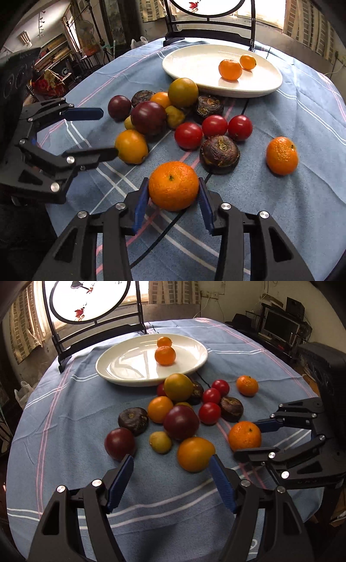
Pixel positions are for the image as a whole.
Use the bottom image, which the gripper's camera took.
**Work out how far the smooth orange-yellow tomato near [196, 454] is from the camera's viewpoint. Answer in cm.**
about 12.6 centimeters

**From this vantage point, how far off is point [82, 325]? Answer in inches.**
about 27.0 inches

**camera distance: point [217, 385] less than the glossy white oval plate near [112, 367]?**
yes

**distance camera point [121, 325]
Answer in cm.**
about 37.8 centimeters

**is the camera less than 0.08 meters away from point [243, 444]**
no

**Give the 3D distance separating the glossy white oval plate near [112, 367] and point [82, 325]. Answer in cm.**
about 100.3 centimeters

